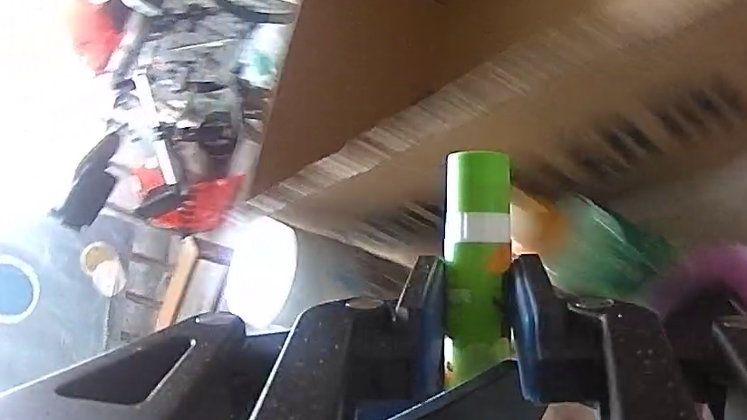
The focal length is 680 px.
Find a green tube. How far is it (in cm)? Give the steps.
Position in the image: (475, 229)
Opposite edges: (477, 151), (477, 374)
Size in pixels = 374 - 151 = 223 px
True size: about 4.4 cm
Distance = focal length * true size / size in pixels = 680 * 4.4 / 223 = 13.4 cm
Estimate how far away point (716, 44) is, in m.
0.187
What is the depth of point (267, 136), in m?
0.370
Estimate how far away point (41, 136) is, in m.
2.093
